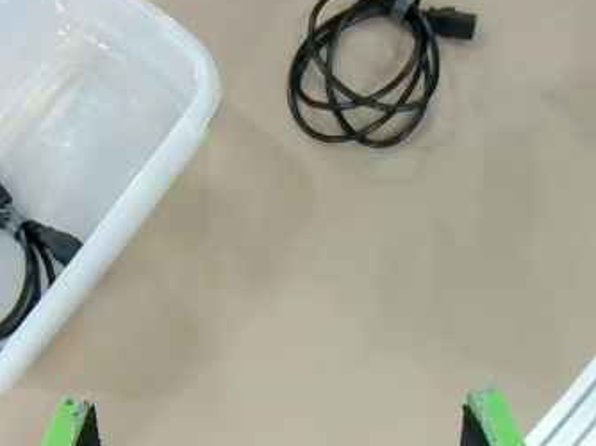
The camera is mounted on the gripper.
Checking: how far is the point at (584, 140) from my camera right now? Approximately 53.3 cm.
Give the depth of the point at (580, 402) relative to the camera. Approximately 63.9 cm.
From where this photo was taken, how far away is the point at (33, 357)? Approximately 49.6 cm.
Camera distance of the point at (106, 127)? Approximately 52.2 cm.
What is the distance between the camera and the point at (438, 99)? Approximately 53.7 cm.
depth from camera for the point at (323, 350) Approximately 50.3 cm.
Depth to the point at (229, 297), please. Approximately 51.0 cm.
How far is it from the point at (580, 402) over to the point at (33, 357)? Approximately 55.3 cm.
